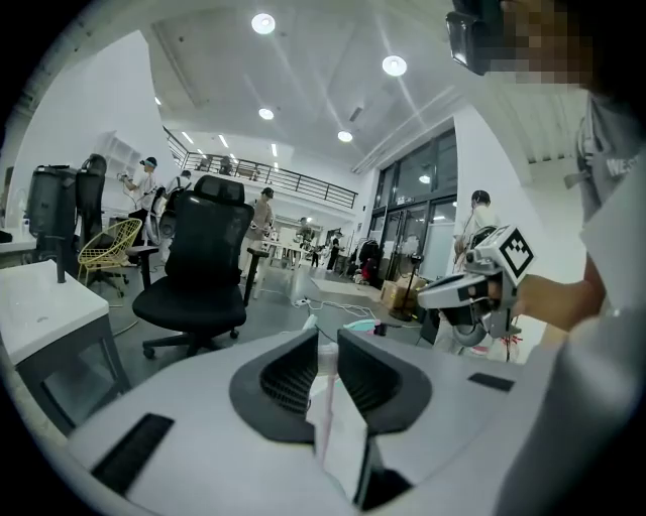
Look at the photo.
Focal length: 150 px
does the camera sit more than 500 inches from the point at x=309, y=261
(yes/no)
no
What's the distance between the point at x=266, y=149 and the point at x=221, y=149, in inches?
85.9 inches
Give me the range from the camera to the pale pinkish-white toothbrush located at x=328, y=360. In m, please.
0.098 metres
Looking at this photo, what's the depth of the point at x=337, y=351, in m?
0.099 metres
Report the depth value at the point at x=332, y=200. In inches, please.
237.1 inches
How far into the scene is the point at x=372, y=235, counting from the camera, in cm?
523.5 centimetres
